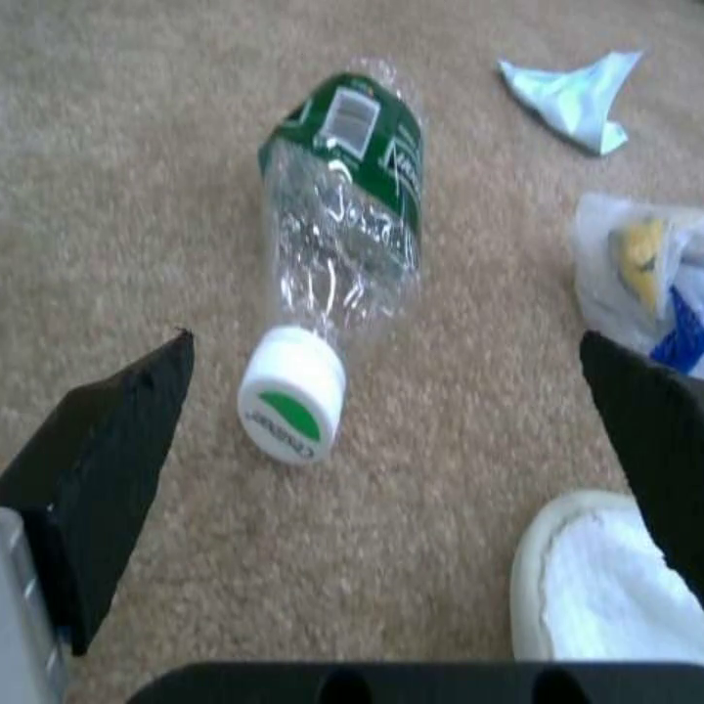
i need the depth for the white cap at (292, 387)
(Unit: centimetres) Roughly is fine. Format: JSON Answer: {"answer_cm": 14}
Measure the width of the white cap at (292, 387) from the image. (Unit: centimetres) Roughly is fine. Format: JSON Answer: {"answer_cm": 3}
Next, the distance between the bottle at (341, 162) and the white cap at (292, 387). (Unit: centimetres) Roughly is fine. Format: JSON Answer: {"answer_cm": 9}
